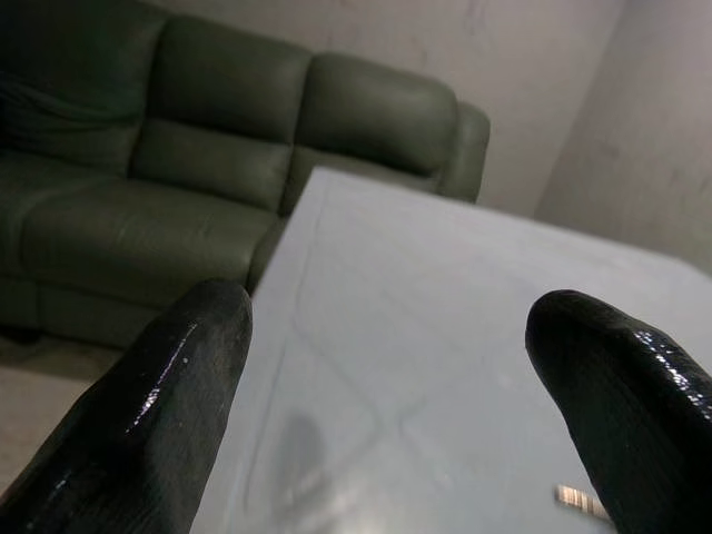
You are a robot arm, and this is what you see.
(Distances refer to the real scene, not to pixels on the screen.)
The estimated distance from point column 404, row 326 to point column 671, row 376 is 293 mm.
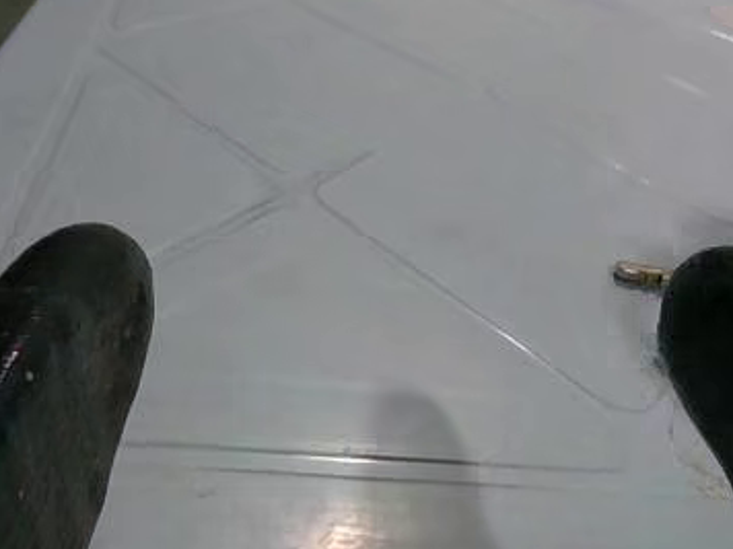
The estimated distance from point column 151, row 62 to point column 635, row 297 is 182 mm.
